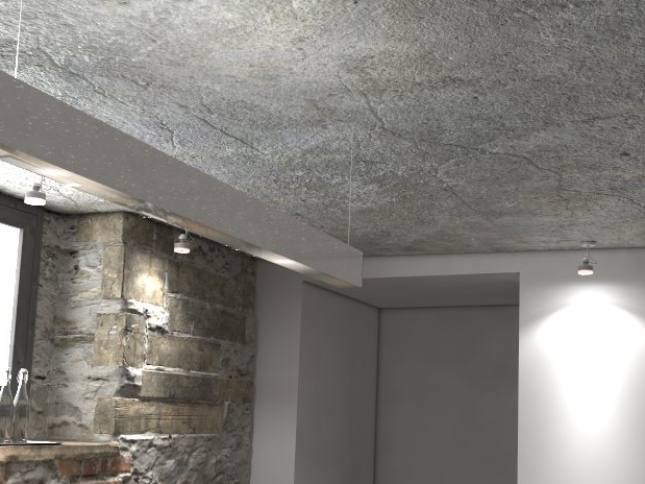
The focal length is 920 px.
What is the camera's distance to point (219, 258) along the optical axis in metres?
5.13

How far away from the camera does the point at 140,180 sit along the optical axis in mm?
1787

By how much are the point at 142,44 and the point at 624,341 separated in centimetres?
322

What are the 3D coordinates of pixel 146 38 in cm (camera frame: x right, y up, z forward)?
(-44, 51, 236)

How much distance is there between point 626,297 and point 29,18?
3452 mm

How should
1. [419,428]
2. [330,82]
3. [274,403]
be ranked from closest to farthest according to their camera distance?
[330,82]
[274,403]
[419,428]

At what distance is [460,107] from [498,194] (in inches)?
42.8

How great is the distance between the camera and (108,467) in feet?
13.5

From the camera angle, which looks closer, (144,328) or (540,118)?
(540,118)

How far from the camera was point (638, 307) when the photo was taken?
15.4 ft

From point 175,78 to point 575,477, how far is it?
3137 millimetres

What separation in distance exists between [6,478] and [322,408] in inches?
96.9

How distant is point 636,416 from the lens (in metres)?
4.60

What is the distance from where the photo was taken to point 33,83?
8.97ft

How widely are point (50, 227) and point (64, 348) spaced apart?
576mm

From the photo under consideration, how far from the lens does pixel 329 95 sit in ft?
8.90

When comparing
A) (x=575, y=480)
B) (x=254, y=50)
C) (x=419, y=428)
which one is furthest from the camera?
(x=419, y=428)

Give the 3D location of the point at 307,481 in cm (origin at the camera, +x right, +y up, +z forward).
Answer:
(-9, -142, 545)

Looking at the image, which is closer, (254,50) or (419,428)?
(254,50)

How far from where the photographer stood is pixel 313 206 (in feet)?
13.6

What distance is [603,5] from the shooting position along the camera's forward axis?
2056 millimetres

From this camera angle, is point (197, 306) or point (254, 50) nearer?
point (254, 50)

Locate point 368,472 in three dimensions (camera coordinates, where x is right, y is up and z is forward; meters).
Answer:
(0.32, -1.61, 6.39)
